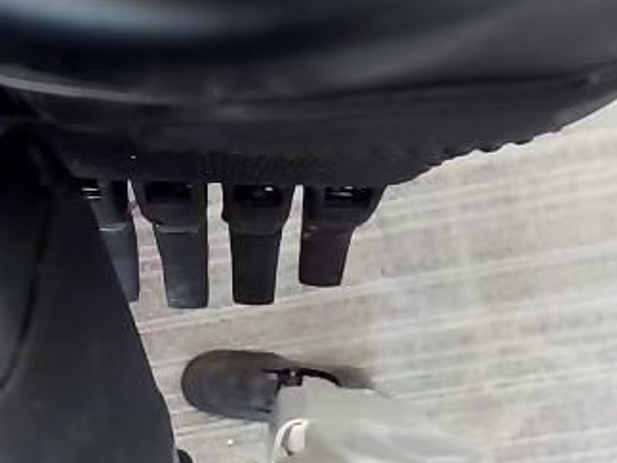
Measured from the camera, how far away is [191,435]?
1.902 ft

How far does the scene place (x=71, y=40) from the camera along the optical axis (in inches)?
1.87

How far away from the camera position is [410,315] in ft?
1.946

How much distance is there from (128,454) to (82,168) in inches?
1.64

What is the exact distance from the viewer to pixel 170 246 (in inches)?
5.94

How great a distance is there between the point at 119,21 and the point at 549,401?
627 millimetres

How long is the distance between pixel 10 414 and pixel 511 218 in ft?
1.959

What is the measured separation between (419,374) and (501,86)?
1.808 feet

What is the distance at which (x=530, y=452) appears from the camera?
0.587m

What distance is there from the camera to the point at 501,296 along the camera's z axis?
598 millimetres

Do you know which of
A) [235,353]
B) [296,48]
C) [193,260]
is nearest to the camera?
[296,48]

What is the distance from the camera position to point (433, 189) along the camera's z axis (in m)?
0.600

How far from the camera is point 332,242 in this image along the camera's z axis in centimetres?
15.9

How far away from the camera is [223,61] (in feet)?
0.174

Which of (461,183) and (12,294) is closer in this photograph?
(12,294)

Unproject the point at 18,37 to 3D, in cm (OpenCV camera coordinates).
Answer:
(-2.4, -1.6, 4.6)

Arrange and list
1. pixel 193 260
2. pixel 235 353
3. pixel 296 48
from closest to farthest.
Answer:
pixel 296 48 < pixel 193 260 < pixel 235 353

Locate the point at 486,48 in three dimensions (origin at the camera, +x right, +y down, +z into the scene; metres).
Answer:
(0.018, -0.019, 0.061)

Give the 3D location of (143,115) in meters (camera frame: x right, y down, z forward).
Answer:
(-0.018, -0.013, 0.062)

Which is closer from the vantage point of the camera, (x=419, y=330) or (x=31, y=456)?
(x=31, y=456)

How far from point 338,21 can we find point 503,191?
0.584 metres

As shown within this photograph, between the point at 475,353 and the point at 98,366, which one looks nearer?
the point at 98,366
